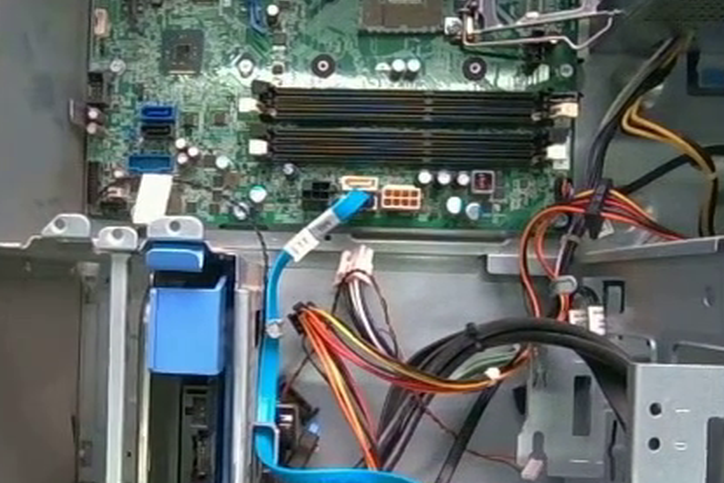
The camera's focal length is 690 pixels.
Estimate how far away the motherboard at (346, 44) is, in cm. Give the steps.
True size ≈ 24.5 cm
Opposite edges: (90, 41), (574, 48)
Size in the image = √((574 - 90)² + (48 - 41)²) = 484 px
Distance from the camera = focal length × true size / size in the image = 690 × 24.5 / 484 = 34.9 cm
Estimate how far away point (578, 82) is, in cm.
34.7
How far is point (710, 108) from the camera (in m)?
0.347
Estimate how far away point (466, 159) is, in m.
0.339
